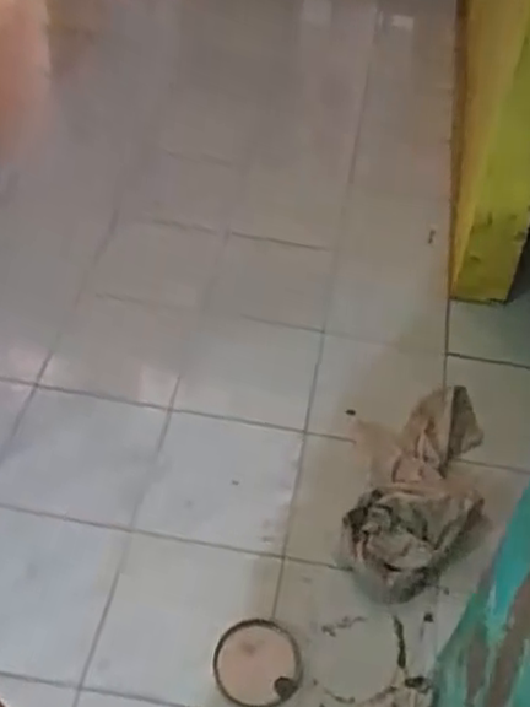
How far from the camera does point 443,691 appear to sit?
1457mm

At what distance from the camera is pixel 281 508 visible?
1.674 meters

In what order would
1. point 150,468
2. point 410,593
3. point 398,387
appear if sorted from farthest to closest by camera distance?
point 398,387
point 150,468
point 410,593

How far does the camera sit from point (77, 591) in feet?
5.180

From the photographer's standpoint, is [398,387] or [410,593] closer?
[410,593]

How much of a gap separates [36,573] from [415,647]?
0.702 meters

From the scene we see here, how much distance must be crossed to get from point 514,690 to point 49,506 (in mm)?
965

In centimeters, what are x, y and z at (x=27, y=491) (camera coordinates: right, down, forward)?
(-46.3, 27.0, 169.3)

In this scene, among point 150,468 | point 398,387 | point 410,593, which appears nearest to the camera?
point 410,593

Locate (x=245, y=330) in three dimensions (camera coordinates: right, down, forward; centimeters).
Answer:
(-4.6, -5.6, 208.5)

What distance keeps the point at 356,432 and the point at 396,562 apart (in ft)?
0.938

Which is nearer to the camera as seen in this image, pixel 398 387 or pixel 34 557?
pixel 34 557

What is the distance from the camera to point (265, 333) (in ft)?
6.752

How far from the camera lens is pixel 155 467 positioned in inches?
67.35

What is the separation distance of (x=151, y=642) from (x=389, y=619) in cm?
43.0

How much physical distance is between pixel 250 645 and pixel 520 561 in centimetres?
57.5

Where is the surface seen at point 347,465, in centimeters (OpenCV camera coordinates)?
(16.7, 22.5, 169.4)

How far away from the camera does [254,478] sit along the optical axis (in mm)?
1697

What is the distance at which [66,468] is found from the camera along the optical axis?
1729 mm

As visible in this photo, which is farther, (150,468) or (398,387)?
(398,387)

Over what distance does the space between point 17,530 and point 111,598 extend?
22.6 cm

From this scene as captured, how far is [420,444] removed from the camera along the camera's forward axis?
1811 mm

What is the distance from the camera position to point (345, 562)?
1.600 meters
